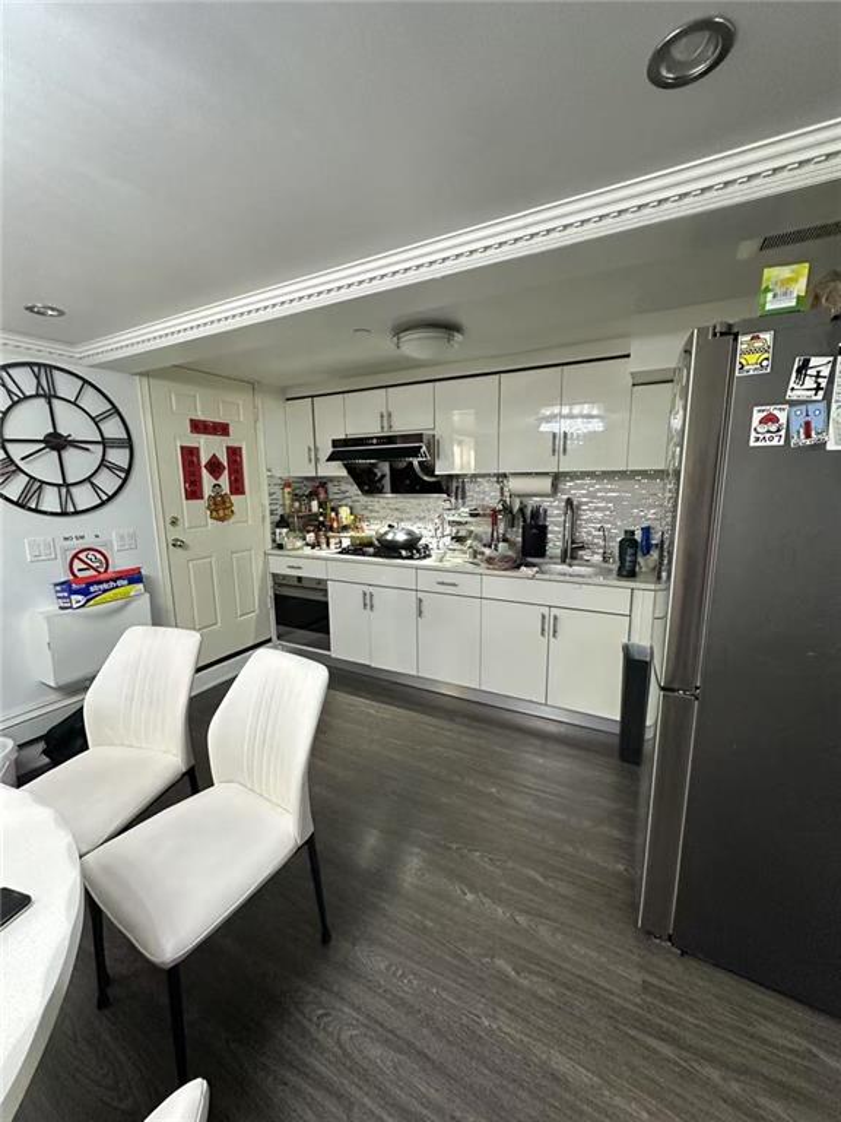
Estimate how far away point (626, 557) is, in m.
2.65
